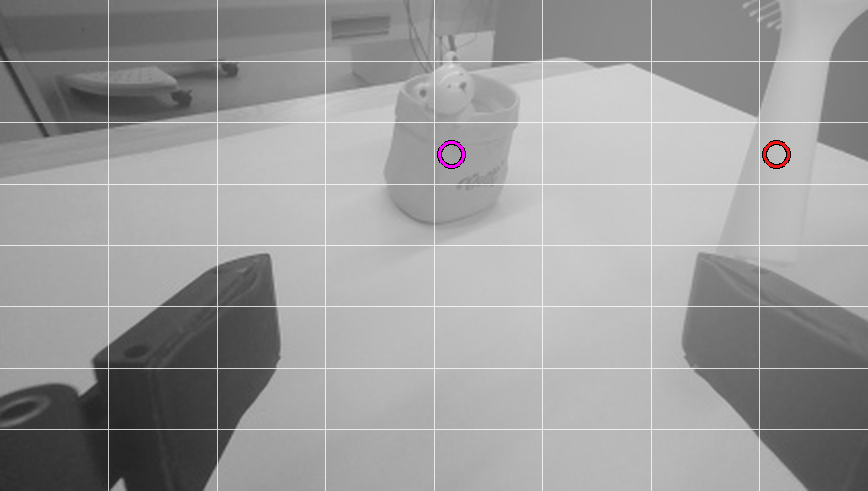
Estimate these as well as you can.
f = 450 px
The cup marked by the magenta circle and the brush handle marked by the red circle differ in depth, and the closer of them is the brush handle.
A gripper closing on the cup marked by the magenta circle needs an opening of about 7cm.
